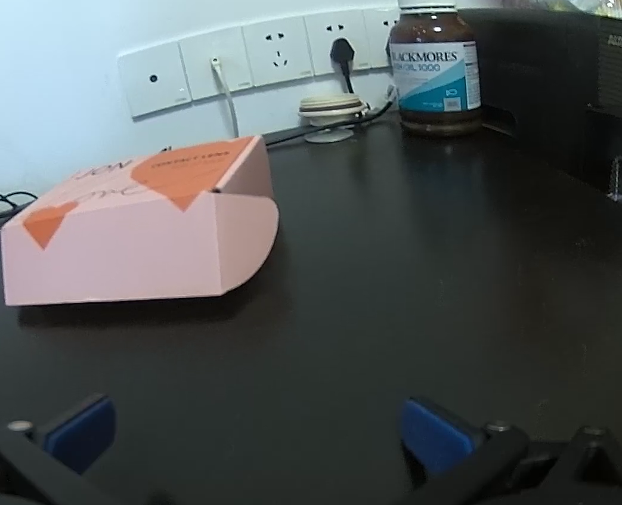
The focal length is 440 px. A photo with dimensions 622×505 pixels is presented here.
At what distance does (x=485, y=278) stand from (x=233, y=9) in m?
0.496

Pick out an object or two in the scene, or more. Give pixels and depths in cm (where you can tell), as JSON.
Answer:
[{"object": "small round lidded tin", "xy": [330, 108], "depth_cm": 54.9}, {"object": "box", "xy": [134, 239], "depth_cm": 24.2}, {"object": "brown supplement bottle", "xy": [435, 63], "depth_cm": 42.7}, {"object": "black organiser", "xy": [610, 84]}]

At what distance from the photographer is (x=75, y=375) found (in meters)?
0.201

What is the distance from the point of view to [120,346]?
0.220m

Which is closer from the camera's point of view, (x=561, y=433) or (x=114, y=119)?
(x=561, y=433)

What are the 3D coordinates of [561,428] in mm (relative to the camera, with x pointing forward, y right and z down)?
(139, 98, 63)

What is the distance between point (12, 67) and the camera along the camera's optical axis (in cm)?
47.9

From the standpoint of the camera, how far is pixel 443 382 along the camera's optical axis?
171 mm

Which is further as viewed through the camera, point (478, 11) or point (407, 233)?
point (478, 11)

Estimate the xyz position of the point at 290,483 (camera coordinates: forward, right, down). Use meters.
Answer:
(0.138, -0.005, 0.080)

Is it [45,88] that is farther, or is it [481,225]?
[45,88]

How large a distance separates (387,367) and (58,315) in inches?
8.43

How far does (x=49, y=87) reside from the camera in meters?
0.508

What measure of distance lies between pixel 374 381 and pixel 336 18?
0.541 metres

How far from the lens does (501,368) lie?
0.566 feet

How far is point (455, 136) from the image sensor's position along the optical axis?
0.469 meters

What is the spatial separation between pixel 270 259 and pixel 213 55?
39.5 centimetres

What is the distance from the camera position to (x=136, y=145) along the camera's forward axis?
1.886 feet
